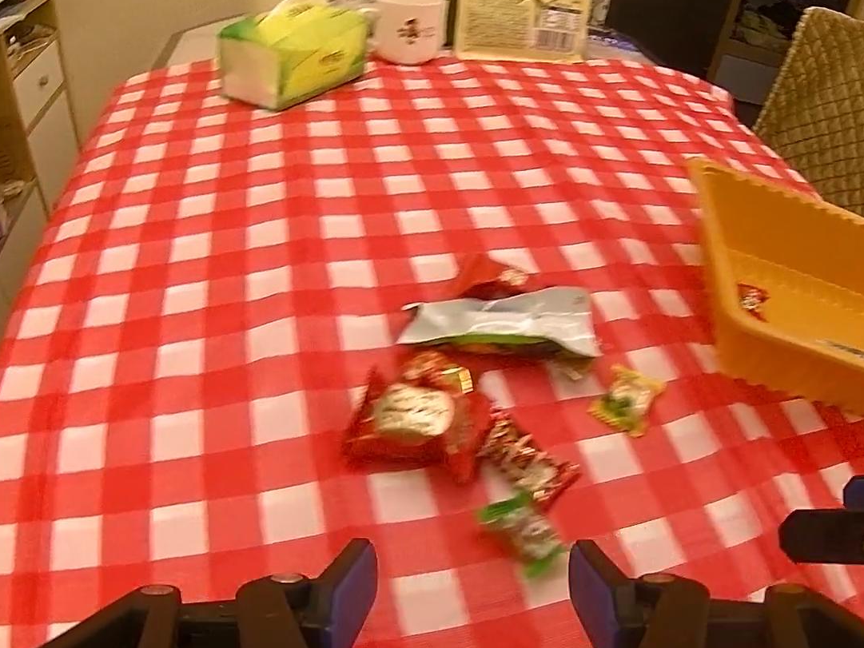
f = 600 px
1. Suppose the image is mirrored top-to-bottom; is the yellow-green candy at <623, 399> then positioned higher in it than the white mug?
yes
2. Seen from the camera, does reaching the white mug from its left put the hand between the yellow-green candy at <623, 399> and the white mug?
no
3. To push the white mug toward the yellow-green candy at <623, 399>, which side of the white mug does my hand go on, left or right, from the camera's view?
left
